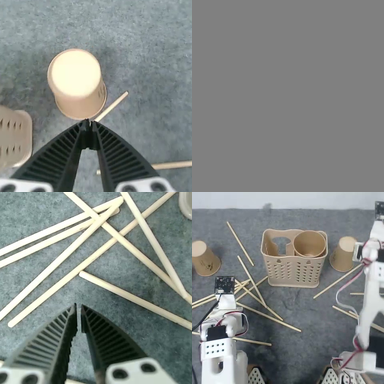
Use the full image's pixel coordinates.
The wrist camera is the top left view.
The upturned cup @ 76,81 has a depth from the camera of 7.3 in.
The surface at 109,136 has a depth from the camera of 4.5 in.
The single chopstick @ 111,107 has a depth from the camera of 10.4 in.
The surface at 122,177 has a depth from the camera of 3.3 in.
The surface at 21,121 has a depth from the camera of 9.1 in.
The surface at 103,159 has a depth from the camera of 3.8 in.
